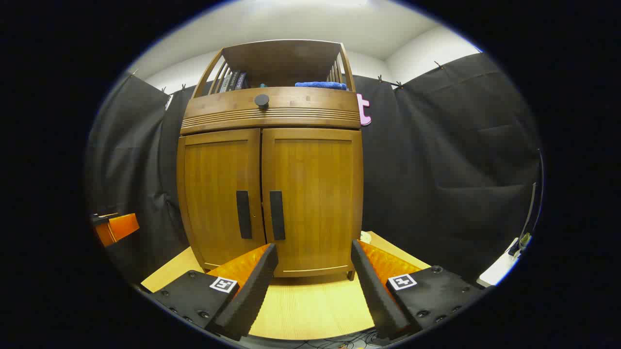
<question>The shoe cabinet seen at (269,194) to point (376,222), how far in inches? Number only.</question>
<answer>38.5</answer>
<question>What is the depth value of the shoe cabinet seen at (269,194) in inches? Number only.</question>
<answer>15.1</answer>
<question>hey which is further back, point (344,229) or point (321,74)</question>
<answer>point (321,74)</answer>
